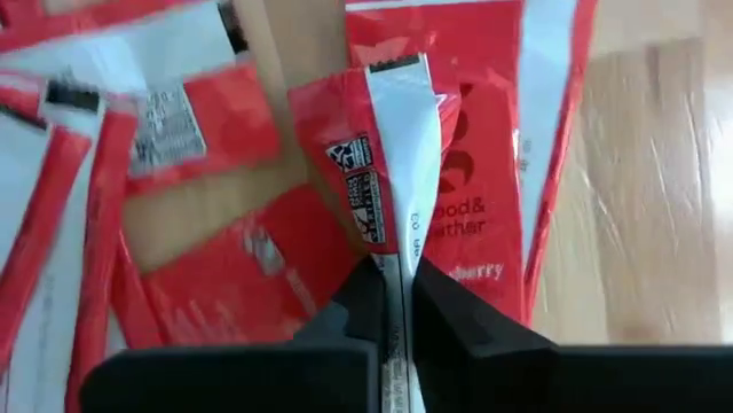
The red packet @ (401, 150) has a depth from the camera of 9cm.
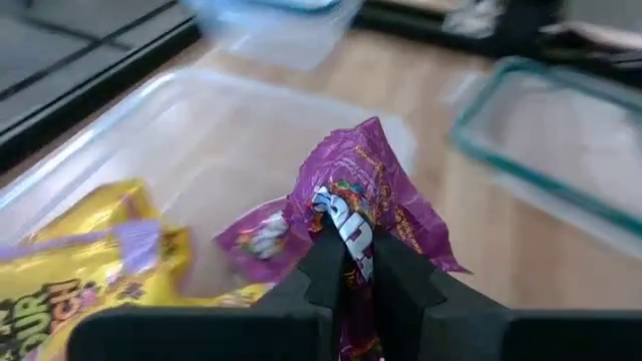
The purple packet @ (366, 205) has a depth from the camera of 10cm.
